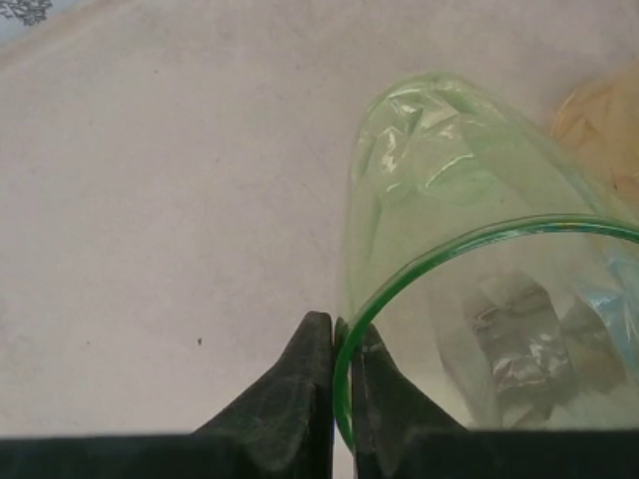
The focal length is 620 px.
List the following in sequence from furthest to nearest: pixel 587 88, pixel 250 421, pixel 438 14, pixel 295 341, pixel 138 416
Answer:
pixel 138 416 > pixel 438 14 > pixel 587 88 > pixel 295 341 > pixel 250 421

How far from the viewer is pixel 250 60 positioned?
0.901 feet

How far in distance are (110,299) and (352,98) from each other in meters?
0.15

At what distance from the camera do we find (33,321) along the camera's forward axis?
0.30 m

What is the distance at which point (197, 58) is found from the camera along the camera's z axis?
275 millimetres

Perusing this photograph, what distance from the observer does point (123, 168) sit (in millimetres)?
285

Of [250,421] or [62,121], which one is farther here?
[62,121]

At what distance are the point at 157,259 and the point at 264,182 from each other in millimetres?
63

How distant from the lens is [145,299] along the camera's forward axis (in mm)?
296

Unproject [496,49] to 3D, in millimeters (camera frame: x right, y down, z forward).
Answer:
(78, -84, 271)

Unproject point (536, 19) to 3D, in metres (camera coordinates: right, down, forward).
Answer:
(0.095, -0.096, 0.268)

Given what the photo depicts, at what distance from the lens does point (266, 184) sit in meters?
0.28

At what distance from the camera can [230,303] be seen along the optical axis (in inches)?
11.63

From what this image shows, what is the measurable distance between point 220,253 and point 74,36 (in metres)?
0.12

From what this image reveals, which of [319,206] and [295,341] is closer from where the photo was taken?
[295,341]

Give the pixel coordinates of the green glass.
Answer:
(515,267)

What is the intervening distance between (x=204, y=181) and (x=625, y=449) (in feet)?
0.87

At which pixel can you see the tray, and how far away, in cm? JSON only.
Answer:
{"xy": [123, 189], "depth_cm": 28.7}

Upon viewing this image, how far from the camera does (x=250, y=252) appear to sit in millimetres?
291
